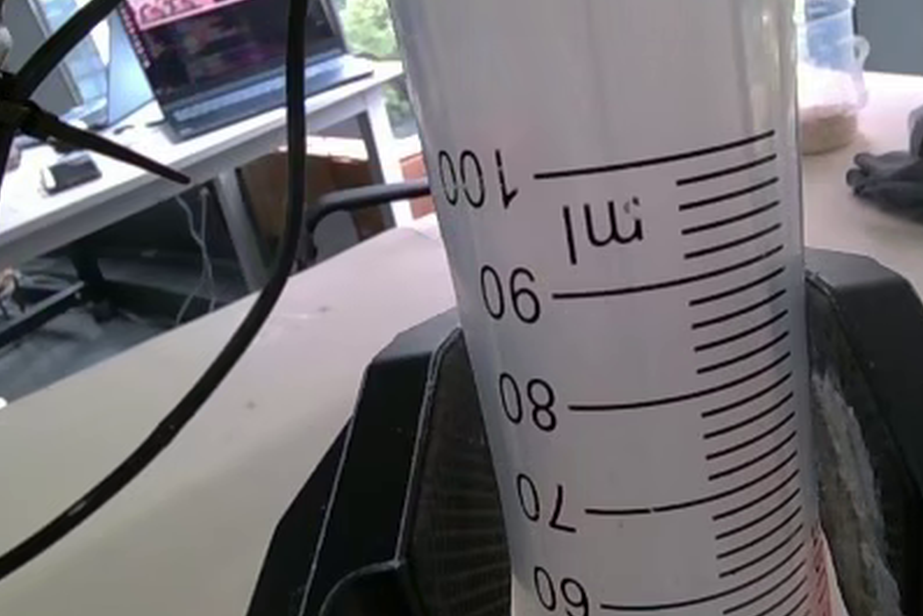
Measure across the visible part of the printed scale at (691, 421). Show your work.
Real span ~ 2.9 cm
Edges: (492, 444), (808, 408)
Span in the image = sqrt((808 - 492)**2 + (444 - 408)**2) = 318 px
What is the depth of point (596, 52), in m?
0.07
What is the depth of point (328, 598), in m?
0.06
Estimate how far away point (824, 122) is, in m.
0.62
